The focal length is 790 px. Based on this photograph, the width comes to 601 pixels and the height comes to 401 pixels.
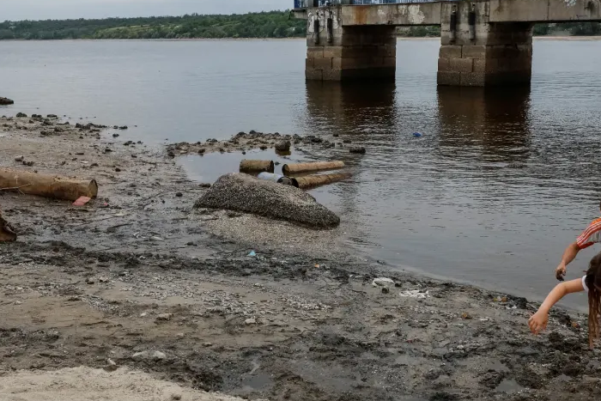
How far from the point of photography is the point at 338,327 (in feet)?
28.7

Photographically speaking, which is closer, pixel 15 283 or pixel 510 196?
pixel 15 283

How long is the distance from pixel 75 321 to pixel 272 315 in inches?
85.1

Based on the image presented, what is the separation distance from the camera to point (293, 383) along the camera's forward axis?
718 cm

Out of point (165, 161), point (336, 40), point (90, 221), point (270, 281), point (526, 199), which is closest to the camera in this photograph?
point (270, 281)

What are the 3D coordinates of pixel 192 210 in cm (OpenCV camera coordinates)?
(-204, 19, 1492)

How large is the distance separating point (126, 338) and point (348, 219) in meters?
7.69

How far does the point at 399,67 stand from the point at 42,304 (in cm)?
7156

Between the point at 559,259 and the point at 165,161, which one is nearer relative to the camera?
the point at 559,259

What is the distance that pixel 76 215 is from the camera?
14.1 meters

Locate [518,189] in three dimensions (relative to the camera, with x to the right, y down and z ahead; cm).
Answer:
(496, -26, 1810)

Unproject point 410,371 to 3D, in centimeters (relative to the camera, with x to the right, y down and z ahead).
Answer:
(105, 162, 762)

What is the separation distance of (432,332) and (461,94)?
34.8 m

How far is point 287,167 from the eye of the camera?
19186mm

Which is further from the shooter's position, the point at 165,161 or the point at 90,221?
the point at 165,161

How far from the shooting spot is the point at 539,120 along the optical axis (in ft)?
104

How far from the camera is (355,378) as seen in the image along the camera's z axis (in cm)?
740

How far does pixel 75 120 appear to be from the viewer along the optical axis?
33.3 m

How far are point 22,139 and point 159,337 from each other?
17679 millimetres

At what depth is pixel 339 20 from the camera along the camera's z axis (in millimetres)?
47970

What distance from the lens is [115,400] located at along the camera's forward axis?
632 centimetres

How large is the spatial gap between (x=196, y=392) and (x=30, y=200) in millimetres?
9505

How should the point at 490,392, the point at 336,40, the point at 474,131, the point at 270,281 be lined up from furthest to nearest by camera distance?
the point at 336,40
the point at 474,131
the point at 270,281
the point at 490,392
